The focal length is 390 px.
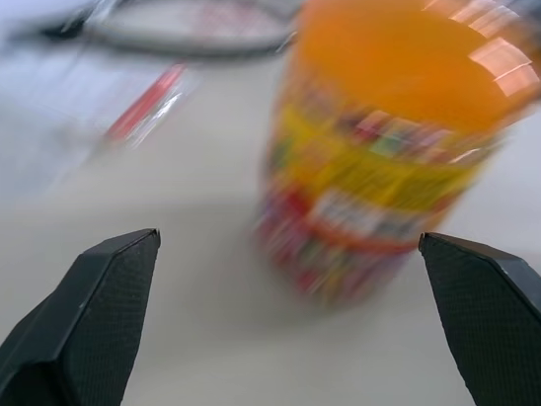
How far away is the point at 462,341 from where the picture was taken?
3.21 inches

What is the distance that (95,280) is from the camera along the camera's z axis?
67 mm

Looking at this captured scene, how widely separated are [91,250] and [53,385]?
0.030 metres

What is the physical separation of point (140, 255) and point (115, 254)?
0.012m

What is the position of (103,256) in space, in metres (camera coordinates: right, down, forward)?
(-0.032, 0.010, 0.073)

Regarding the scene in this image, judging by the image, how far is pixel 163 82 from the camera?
432mm

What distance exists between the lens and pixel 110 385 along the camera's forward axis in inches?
2.69

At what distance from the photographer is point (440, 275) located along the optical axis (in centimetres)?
9.4

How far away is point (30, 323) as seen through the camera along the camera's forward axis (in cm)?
6.0

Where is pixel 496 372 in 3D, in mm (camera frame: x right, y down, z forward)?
(41, 31, 70)

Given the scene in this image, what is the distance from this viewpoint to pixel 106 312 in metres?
0.068

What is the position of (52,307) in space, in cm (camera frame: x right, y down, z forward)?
(-3.6, 1.7, 6.2)

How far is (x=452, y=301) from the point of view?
87 millimetres

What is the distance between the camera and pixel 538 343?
0.202 feet
